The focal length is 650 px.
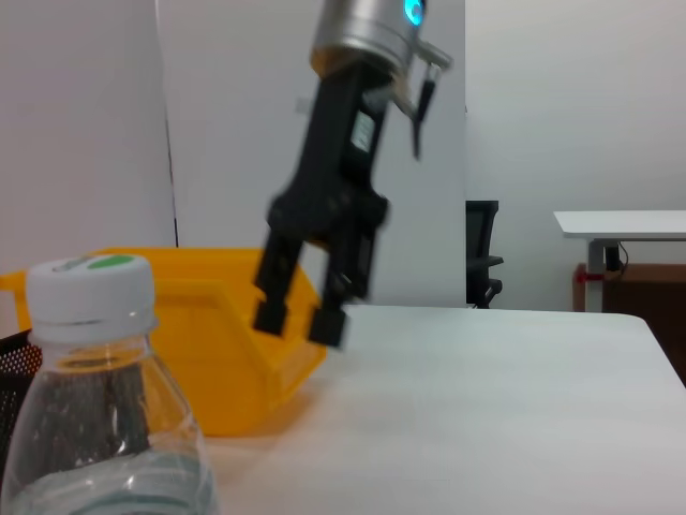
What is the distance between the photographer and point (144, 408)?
6.75 inches

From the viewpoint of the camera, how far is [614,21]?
242.0 centimetres

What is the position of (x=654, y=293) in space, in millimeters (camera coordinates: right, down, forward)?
(1092, 113, 2261)

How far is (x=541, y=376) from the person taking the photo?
0.568 meters

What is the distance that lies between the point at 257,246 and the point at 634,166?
2.072 meters

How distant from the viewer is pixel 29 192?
0.641 meters

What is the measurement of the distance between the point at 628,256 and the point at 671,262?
16.6 cm

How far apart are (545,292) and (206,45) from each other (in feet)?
7.018

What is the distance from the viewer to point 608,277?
7.485 ft

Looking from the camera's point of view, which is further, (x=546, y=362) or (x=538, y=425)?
(x=546, y=362)

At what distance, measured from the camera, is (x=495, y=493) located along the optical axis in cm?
38.9

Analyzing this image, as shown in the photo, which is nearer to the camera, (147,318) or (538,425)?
(147,318)

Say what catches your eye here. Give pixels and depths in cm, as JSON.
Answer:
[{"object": "bottle", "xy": [97, 430], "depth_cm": 16.4}]

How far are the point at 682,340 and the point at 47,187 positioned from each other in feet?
7.249

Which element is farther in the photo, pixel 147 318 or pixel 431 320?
pixel 431 320

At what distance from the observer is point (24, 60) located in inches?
24.78

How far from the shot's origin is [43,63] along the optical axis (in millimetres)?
653

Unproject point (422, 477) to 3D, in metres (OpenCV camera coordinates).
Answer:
(0.054, 0.135, 0.408)
